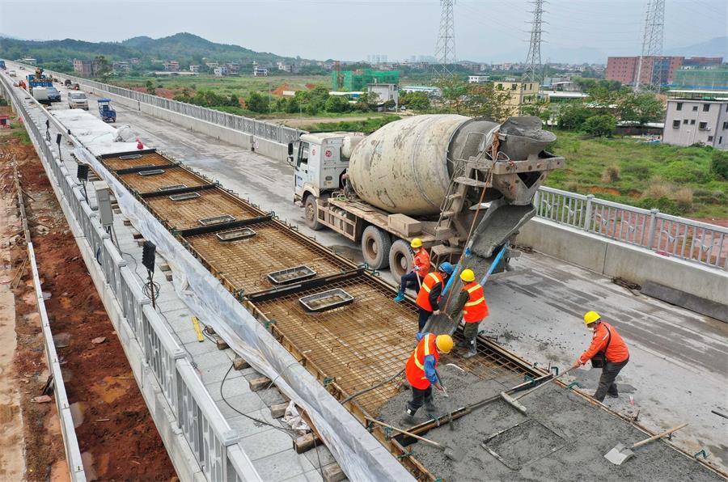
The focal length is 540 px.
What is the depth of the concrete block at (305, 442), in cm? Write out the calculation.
Edges: (293, 449), (318, 437)
Physical span ≈ 32.8 cm
Span in the image = √((318 - 293)² + (449 - 437)²) = 28 px
Depth = focal length · physical span / span in the image = 540 · 32.8 / 28 = 632.6 cm
